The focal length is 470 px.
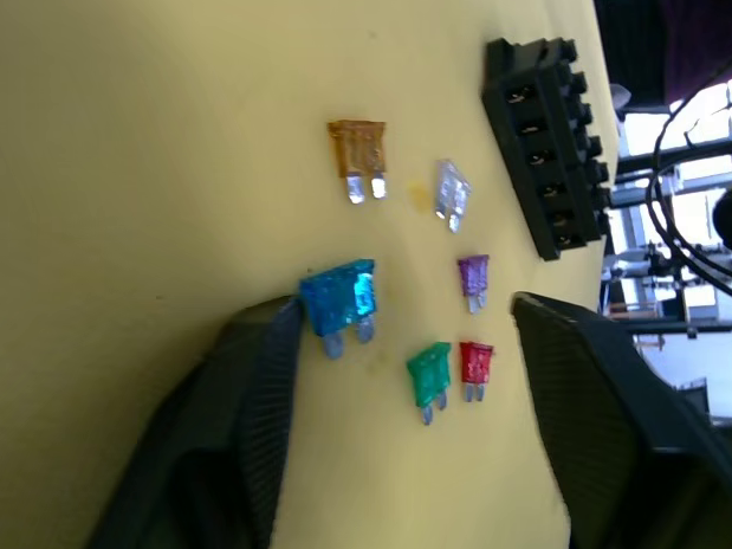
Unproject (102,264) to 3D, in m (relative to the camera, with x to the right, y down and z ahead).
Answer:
(-0.038, -0.001, 0.066)

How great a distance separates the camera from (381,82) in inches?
4.85

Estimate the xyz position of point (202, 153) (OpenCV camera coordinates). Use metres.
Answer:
(-0.027, -0.020, 0.077)

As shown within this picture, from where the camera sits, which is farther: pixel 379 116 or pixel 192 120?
pixel 379 116

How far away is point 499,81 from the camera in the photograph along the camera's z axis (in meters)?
0.185

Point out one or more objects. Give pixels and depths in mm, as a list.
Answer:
- brown fuse (358, 149): 110 mm

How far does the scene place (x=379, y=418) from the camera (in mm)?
113

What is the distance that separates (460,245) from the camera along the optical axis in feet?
0.513

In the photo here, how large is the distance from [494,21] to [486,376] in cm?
16.1

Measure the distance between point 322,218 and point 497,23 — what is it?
169 mm

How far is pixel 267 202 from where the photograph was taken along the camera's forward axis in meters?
0.088

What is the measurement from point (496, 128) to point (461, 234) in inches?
2.54

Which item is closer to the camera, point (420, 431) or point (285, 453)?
point (285, 453)

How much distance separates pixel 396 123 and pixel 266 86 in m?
0.047

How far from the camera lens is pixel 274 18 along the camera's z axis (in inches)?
3.66

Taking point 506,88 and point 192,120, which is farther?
point 506,88

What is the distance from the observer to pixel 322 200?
10.1cm

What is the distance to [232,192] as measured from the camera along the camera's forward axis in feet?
0.268
